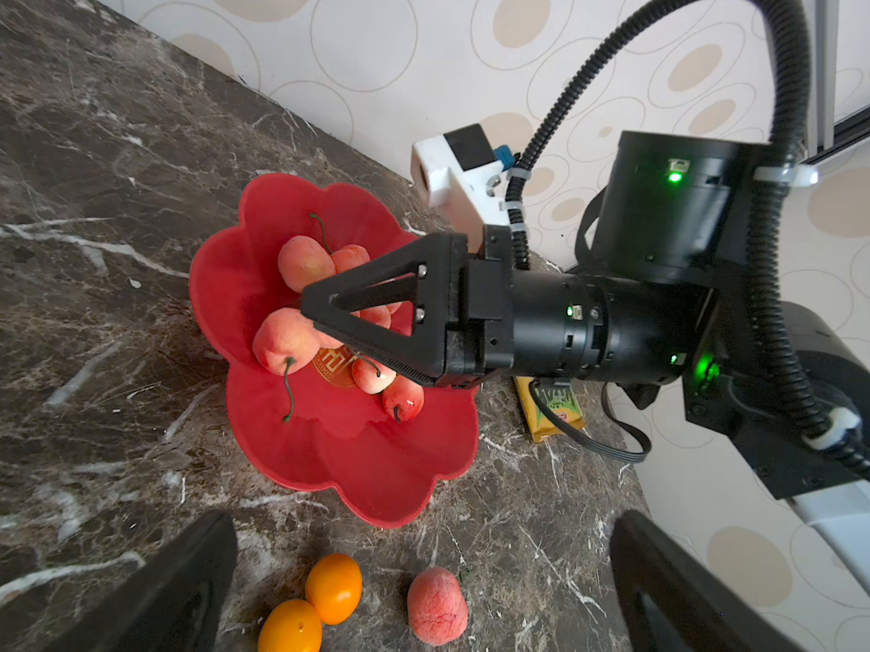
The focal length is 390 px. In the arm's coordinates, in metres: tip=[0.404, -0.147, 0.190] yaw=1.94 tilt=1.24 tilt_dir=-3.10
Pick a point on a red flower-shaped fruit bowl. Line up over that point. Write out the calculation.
Red flower-shaped fruit bowl: at (352, 463)
Going straight down, the gripper lands at: (183, 578)
Error right in the picture ≈ 0.083 m
Error up in the picture ≈ 0.068 m
Picture right, in the arm's axes = (cos(yaw), sin(yaw)) = (cos(1.94), sin(1.94)) = (-0.361, 0.933)
Picture up, in the arm's axes = (-sin(yaw), cos(yaw)) = (-0.933, -0.361)
Move = error right · picture right + error up · picture up = 0.083 · (-0.361, 0.933) + 0.068 · (-0.933, -0.361) = (-0.093, 0.053) m
Target = tip + move = (0.404, -0.147) + (-0.093, 0.053) = (0.311, -0.094) m
Length of the move = √((-0.093)² + 0.053²) = 0.107 m
Lined up already (within 0.02 m)? 0.107 ≥ 0.02, so no
